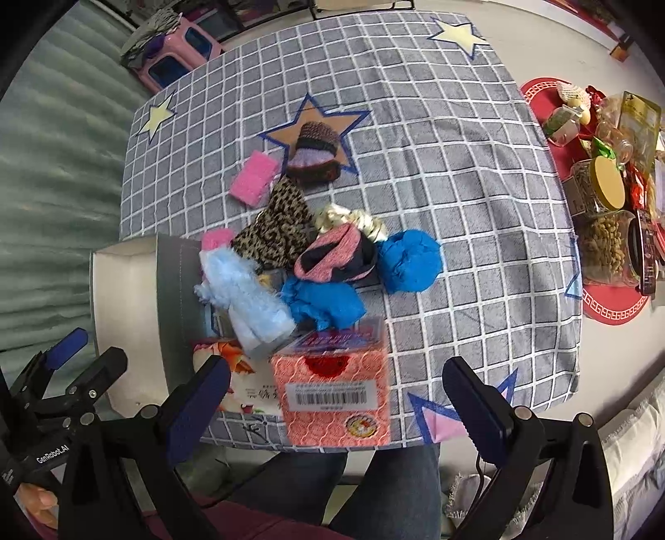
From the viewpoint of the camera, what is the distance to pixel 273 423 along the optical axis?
319 mm

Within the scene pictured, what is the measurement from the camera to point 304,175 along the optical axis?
0.898 feet

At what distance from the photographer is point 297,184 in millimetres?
307

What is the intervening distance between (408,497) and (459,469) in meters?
0.836

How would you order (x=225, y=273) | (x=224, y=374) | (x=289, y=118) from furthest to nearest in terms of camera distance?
(x=289, y=118)
(x=225, y=273)
(x=224, y=374)

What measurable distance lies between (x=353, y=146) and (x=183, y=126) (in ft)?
1.068

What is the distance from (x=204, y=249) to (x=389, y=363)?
0.287 m

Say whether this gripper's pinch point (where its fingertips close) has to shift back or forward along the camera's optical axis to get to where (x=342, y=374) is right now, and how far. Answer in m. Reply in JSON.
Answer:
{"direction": "forward", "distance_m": 0.028}

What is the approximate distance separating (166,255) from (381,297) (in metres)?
0.267

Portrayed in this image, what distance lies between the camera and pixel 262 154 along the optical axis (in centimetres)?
29.9

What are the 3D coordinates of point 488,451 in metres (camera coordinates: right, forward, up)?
(0.052, 0.062, -0.057)

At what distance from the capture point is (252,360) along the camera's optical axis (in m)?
0.260

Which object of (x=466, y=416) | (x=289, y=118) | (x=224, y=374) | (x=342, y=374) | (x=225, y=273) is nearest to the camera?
(x=466, y=416)

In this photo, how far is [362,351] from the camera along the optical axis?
0.158 meters

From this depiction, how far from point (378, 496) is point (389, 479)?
0.144 feet

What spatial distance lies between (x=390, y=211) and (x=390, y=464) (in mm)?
417

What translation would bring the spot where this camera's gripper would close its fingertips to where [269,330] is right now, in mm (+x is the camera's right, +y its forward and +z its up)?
(-61, 98, -6)

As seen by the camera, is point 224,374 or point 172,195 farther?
point 172,195

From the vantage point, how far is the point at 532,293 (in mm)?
252

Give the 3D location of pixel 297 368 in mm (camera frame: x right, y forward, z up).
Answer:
(-25, 163, -56)

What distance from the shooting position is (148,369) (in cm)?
36.5

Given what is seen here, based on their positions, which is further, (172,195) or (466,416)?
(172,195)

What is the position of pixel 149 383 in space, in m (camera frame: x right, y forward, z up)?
(-0.354, 0.367, -0.190)

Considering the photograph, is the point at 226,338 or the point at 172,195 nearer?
the point at 226,338

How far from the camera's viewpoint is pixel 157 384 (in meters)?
0.362

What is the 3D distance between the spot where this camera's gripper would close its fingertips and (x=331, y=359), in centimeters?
3.3

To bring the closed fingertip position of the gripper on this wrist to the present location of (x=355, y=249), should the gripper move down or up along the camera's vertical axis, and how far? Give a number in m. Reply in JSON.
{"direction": "up", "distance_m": 0.068}
